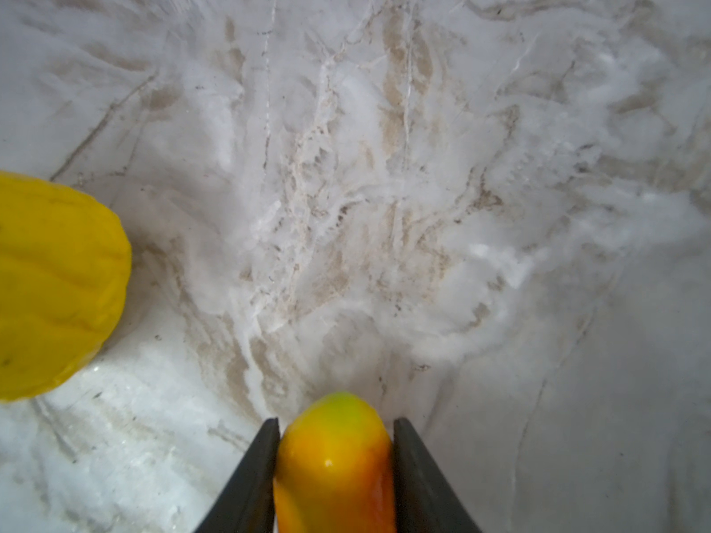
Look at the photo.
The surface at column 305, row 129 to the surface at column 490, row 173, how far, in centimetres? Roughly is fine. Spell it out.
eight centimetres
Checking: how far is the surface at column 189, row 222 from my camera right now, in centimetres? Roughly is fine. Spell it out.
eleven centimetres
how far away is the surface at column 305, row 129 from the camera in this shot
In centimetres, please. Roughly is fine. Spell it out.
twelve centimetres
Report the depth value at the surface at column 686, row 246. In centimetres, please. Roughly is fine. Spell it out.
fourteen centimetres
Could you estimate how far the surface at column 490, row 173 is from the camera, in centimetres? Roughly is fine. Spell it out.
thirteen centimetres
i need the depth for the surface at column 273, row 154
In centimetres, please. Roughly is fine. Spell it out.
twelve centimetres
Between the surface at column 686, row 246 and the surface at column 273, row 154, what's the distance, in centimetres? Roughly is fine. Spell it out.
eighteen centimetres
